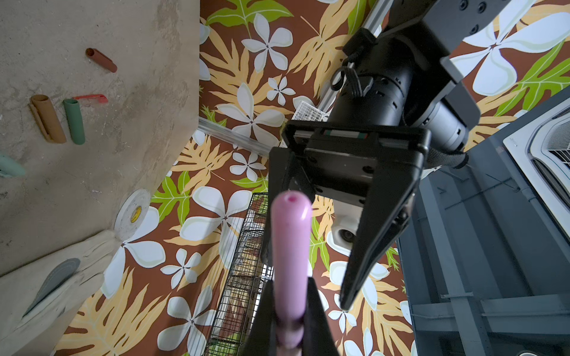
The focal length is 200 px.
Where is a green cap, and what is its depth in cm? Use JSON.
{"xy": [75, 121], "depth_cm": 25.8}
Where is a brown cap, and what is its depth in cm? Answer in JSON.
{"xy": [48, 118], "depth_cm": 22.6}
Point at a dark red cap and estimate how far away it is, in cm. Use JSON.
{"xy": [101, 59], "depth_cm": 26.7}
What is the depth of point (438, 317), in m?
2.04
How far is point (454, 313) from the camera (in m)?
1.88
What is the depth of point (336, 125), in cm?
13.1
